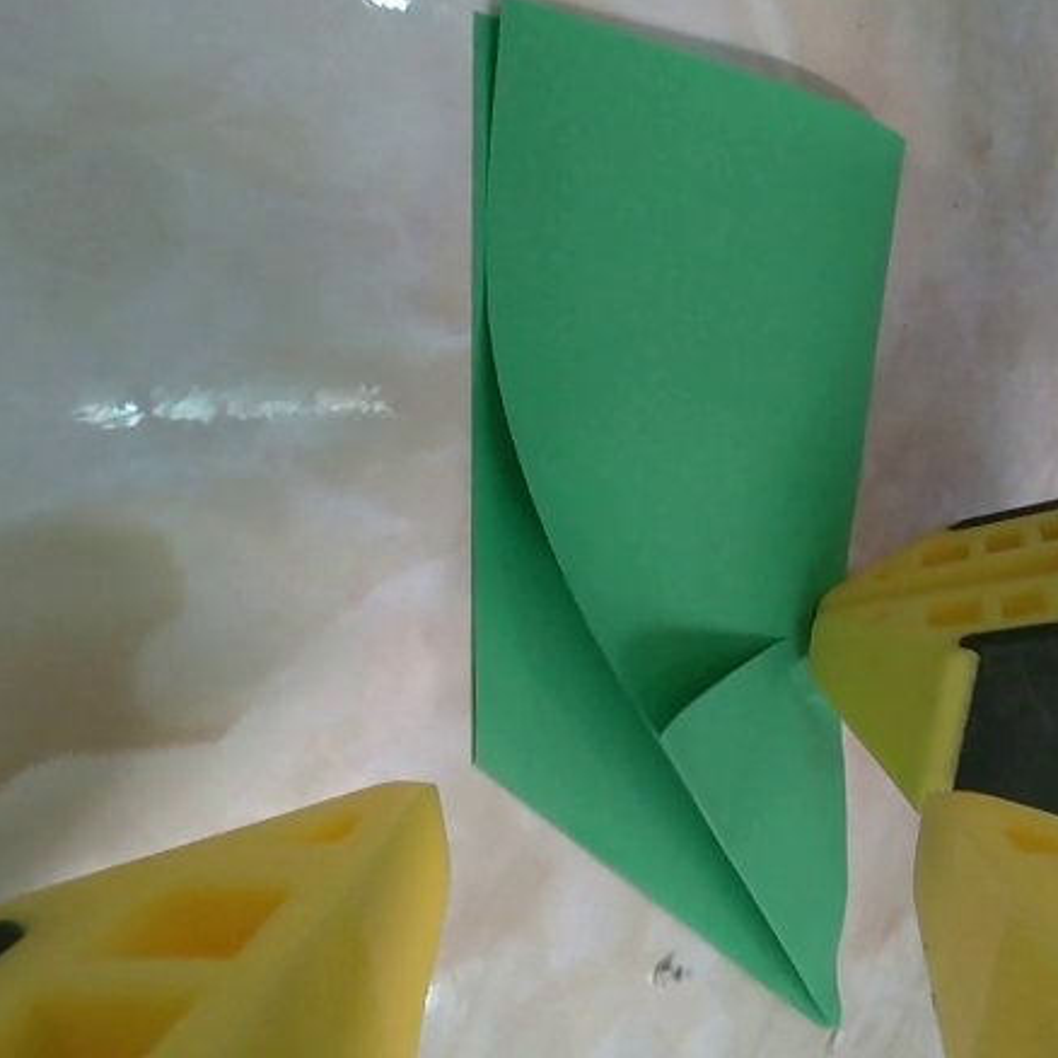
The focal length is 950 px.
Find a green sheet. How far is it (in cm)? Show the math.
Location: (687, 213)
Edges: (632, 880), (691, 59)
Size in the image = sqrt((691 - 632)^2 + (880 - 59)^2) = 823 px
Physical size ≈ 13.3 cm
Distance from the camera = focal length * physical size / size in the image = 950 * 13.3 / 823 = 15.4 cm
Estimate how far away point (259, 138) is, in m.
0.098
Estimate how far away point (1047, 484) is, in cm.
28.8
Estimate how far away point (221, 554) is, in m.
0.101
